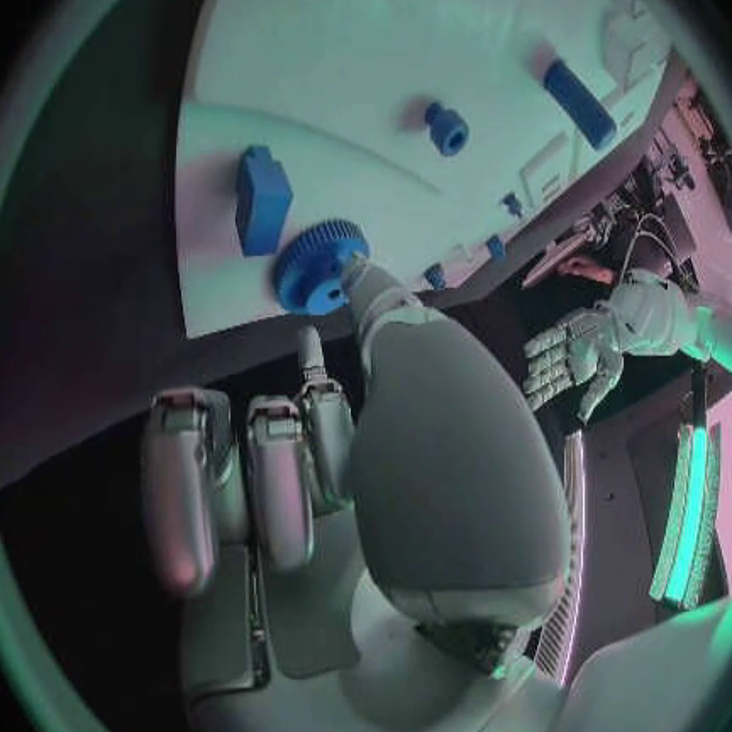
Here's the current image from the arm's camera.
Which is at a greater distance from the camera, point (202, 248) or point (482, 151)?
point (482, 151)
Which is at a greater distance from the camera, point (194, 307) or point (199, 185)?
point (194, 307)
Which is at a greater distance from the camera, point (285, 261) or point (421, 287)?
point (421, 287)
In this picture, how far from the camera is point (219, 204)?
roughly 6.9cm
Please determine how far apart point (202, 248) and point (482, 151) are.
roughly 15.3cm
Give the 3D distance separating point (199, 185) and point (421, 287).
roughly 25.4cm
